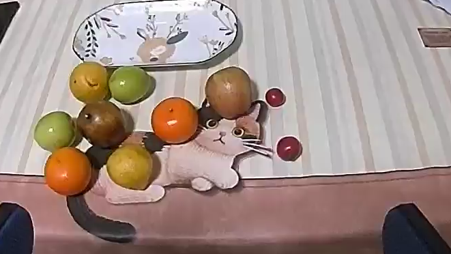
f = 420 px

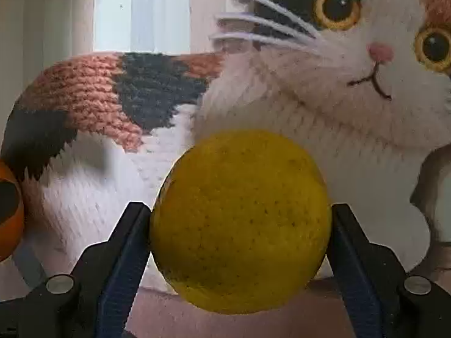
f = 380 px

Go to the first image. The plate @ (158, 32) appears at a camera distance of 72 centimeters.
